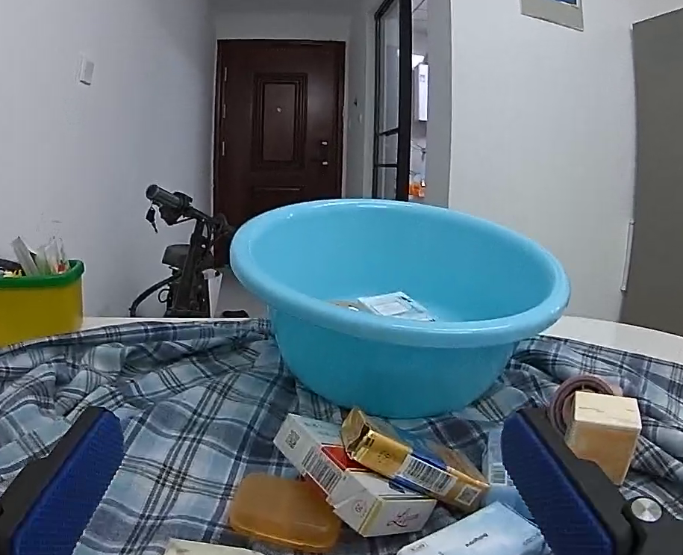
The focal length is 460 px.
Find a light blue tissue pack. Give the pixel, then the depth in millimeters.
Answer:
(469,554), 197 millimeters

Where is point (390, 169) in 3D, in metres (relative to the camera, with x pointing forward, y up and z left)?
(3.094, 0.743, -0.338)

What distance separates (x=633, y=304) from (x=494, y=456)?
2.023 metres

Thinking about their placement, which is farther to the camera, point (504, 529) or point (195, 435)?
point (195, 435)

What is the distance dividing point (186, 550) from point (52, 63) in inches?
50.75

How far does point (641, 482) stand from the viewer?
26.5 centimetres

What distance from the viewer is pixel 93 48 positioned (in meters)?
1.233

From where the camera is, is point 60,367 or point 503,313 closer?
point 60,367

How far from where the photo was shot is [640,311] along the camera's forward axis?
1.801 m

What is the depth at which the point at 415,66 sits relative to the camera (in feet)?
8.536

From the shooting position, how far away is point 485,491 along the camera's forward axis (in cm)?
24.8

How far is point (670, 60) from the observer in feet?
4.715

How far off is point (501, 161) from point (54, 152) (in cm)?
160.2

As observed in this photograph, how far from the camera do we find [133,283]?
186.9 cm

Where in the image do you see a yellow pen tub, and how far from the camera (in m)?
[27, 300], 0.440 m

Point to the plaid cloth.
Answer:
[178,386]

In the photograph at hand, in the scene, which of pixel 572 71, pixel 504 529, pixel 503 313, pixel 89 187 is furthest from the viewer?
pixel 572 71

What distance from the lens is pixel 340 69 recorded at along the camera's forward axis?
395.3cm

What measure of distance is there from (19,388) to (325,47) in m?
4.243

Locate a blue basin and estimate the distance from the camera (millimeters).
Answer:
(398, 296), 512 millimeters

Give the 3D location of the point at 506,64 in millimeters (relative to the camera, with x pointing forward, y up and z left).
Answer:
(1652, 864, -686)
